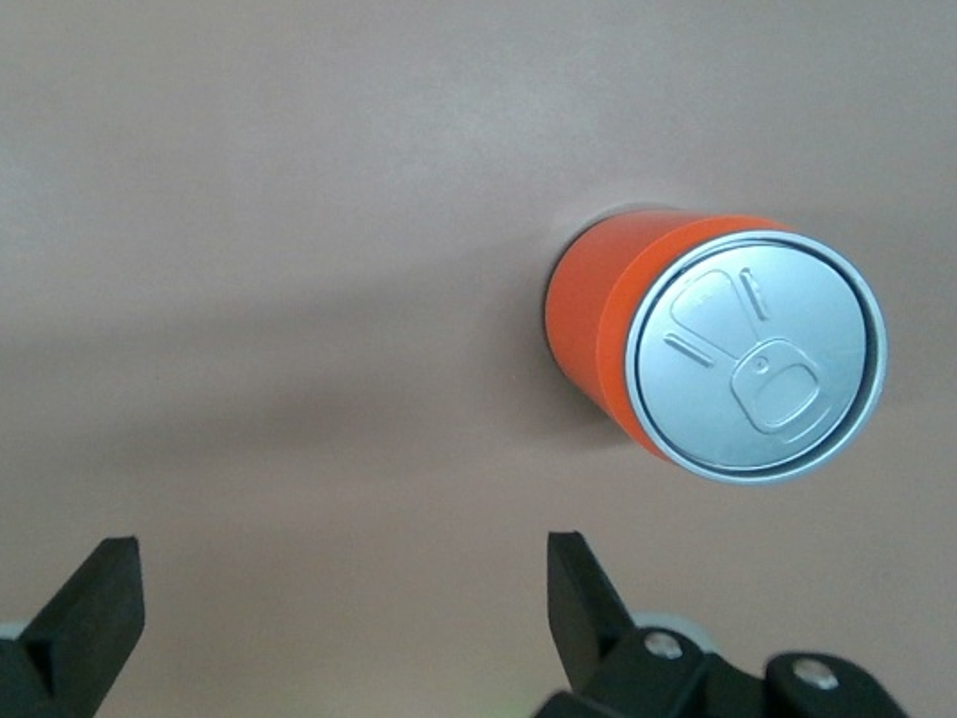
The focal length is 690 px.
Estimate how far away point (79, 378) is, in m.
0.651
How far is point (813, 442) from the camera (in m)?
0.447
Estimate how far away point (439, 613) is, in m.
0.683
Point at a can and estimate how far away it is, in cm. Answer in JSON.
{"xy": [726, 335], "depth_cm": 43.4}
